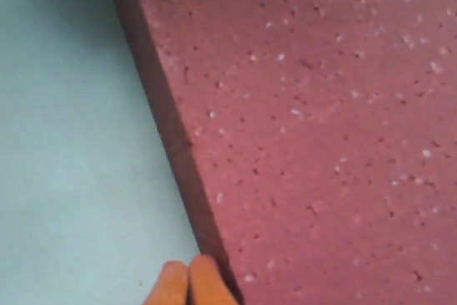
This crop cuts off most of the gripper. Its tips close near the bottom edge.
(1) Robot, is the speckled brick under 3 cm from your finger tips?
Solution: nope
